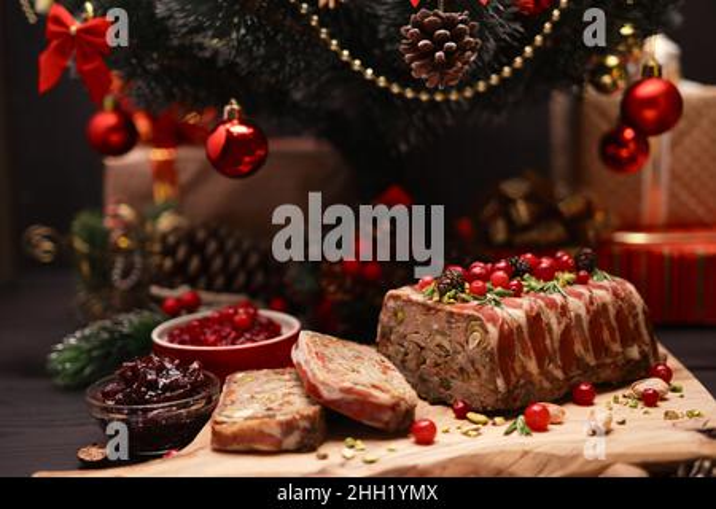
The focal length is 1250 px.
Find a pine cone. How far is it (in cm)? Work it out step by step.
Pixel: (215, 261)
Endpoints: (153, 250), (280, 274)
Size in pixels = √((280 - 153)² + (274 - 250)²) = 129 px
Physical size ≈ 10.6 cm
Distance = focal length · physical size / size in pixels = 1250 · 10.6 / 129 = 102.7 cm
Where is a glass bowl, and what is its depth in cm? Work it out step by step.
Pixel: (156, 417)
Endpoints: (96, 419), (210, 415)
Size in pixels = √((210 - 96)² + (419 - 415)²) = 114 px
Physical size ≈ 7.2 cm
Distance = focal length · physical size / size in pixels = 1250 · 7.2 / 114 = 78.9 cm
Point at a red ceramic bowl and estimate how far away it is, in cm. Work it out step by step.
Pixel: (233, 353)
Endpoints: (155, 347), (291, 347)
Size in pixels = 291 - 155 = 136 px
Physical size ≈ 9.5 cm
Distance = focal length · physical size / size in pixels = 1250 · 9.5 / 136 = 87.3 cm
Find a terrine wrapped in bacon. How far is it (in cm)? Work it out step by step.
Pixel: (517, 342)
Endpoints: (381, 349), (651, 336)
Size in pixels = √((651 - 381)² + (349 - 336)²) = 270 px
Physical size ≈ 17.8 cm
Distance = focal length · physical size / size in pixels = 1250 · 17.8 / 270 = 82.4 cm
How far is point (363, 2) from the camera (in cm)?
87.9
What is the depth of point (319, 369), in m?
0.776
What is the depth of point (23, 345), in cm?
102.5
